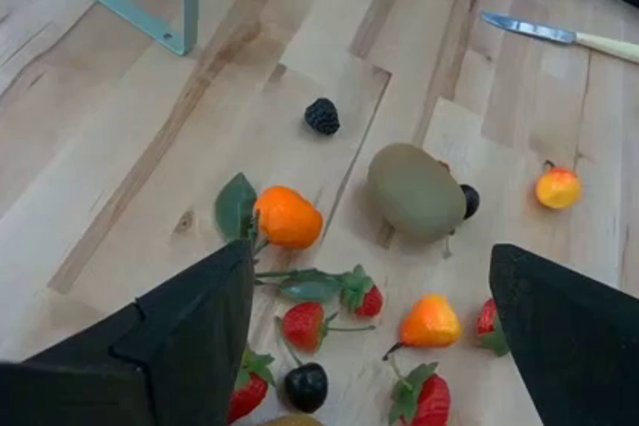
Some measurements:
Say whether the arm needs to shift left or right to align with the round orange seen at x=289, y=218.
For the round orange seen at x=289, y=218, it's left.
Are the gripper fingertips closer than 0.1 metres to the black berry seen at x=320, y=111? Reply YES or NO.
NO
How far ahead, along the approach direction, is the round orange seen at x=289, y=218 from the gripper fingers, in meters?
That'd be 0.16 metres.
